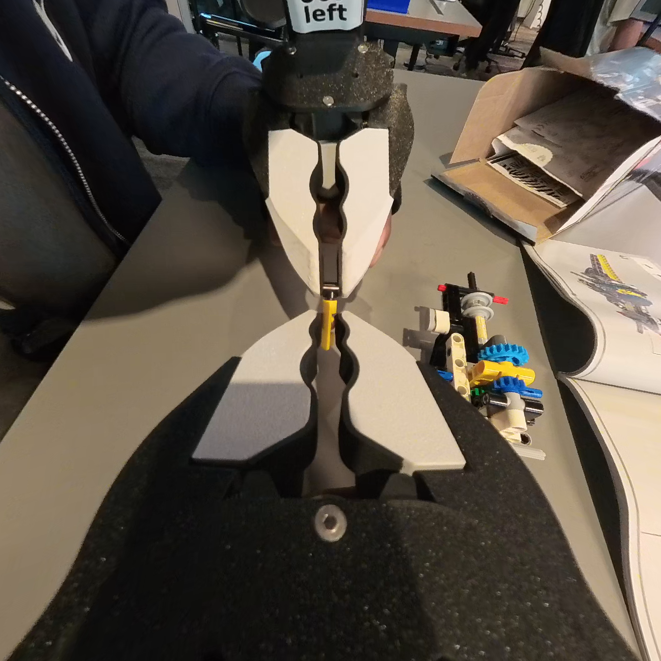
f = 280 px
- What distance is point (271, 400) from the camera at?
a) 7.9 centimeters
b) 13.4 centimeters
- a) 7.9 centimeters
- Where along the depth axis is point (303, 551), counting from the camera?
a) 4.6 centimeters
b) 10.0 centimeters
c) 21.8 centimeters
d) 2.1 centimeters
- a) 4.6 centimeters
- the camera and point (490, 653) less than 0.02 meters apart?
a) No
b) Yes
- a) No
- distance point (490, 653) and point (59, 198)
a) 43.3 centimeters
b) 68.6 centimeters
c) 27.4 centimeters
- c) 27.4 centimeters
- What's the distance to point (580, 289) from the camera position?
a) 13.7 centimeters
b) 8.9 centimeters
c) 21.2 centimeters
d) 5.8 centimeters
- c) 21.2 centimeters
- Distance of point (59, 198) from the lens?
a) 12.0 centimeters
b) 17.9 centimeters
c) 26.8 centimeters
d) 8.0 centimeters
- b) 17.9 centimeters
